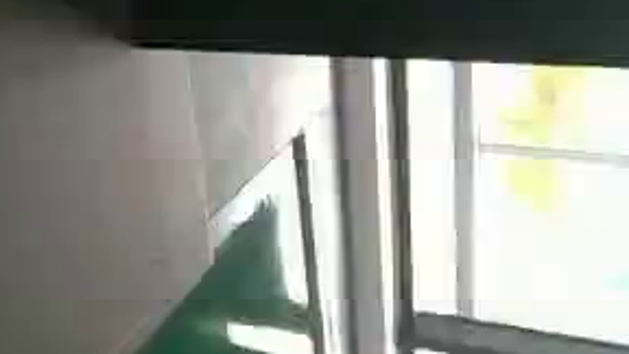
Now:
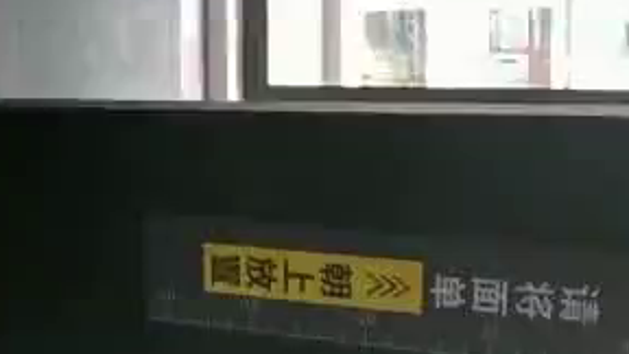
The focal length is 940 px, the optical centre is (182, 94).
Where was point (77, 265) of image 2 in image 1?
out of view
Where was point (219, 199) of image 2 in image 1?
out of view
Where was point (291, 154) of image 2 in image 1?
out of view
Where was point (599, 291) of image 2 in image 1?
out of view
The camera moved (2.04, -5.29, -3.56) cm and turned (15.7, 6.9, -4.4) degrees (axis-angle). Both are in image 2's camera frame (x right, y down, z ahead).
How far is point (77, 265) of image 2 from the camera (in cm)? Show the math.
Same point in image 1: out of view, so can't triangulate
Estimated depth ~ 40.0 cm
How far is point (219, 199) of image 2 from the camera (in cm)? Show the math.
Same point in image 1: out of view, so can't triangulate
Estimated depth ~ 37.2 cm
